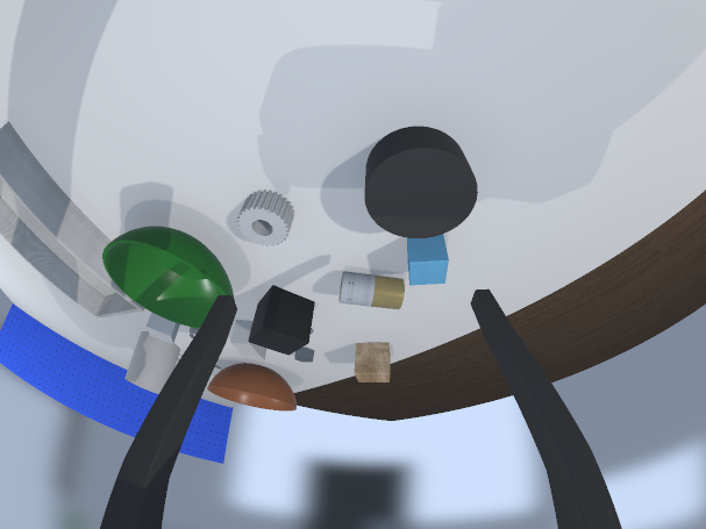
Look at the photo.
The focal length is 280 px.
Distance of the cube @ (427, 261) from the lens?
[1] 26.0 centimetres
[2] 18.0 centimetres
2
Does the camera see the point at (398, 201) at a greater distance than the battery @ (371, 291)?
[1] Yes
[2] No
2
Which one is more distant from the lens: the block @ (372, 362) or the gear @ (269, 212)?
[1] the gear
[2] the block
2
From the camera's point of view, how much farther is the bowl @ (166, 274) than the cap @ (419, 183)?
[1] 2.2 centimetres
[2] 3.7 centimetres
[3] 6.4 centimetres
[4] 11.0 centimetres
4
